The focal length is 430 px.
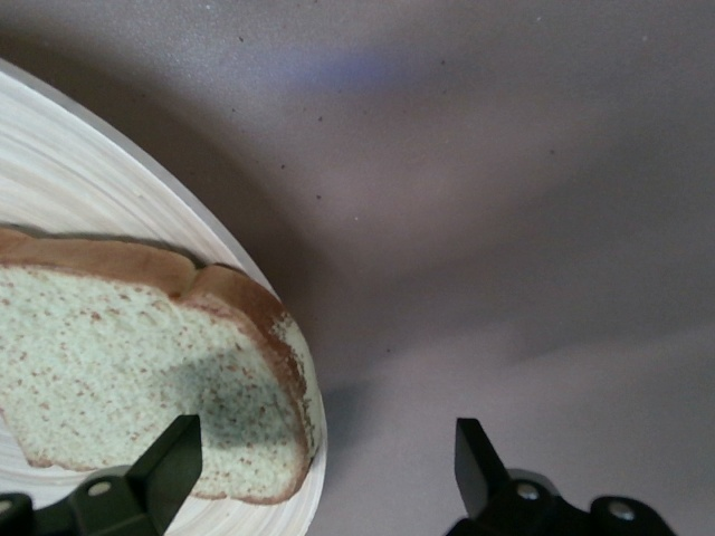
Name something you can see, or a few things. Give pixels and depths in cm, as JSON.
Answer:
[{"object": "bare tablecloth", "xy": [503, 223], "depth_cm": 17.0}]

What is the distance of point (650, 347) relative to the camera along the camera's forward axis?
193 mm

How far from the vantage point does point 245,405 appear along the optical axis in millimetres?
139

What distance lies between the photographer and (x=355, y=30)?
0.143 metres

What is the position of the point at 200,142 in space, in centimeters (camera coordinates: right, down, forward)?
(-6.0, -4.8, 16.1)

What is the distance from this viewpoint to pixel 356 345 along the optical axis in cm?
19.7

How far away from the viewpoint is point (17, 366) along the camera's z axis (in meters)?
0.160

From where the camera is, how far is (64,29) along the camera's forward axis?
14.6 cm

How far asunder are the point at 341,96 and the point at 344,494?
8.13 inches

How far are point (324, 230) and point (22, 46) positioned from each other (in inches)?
4.81

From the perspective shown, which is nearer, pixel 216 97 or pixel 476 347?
pixel 216 97

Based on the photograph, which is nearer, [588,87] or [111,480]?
[111,480]

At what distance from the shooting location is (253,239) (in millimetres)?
177

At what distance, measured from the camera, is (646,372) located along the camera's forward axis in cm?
19.9

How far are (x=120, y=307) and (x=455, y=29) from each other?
0.139 meters

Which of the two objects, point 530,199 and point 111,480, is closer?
point 111,480

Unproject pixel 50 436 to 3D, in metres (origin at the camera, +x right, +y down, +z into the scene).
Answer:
(-0.130, 0.070, 0.180)

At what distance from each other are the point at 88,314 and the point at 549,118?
6.65 inches
